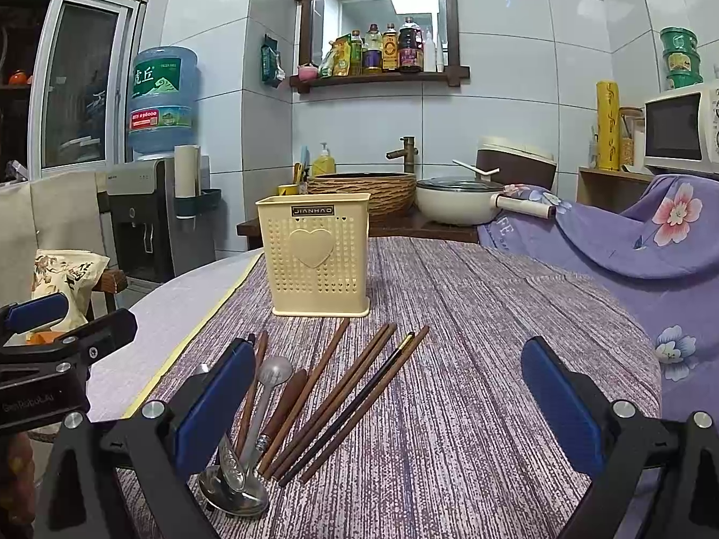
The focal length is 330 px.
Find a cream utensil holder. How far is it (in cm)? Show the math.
Position in the image: (316, 237)
Edge pixels: (265, 255), (367, 255)
Size in the image = 367 − 265 = 102 px
Actual size ≈ 13.1 cm
Depth = focal length × actual size / size in the image = 330 × 13.1 / 102 = 42.4 cm
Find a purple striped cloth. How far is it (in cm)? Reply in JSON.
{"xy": [453, 486], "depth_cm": 17.0}
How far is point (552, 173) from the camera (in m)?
1.064
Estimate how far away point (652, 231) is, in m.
0.616
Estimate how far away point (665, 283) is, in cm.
49.8
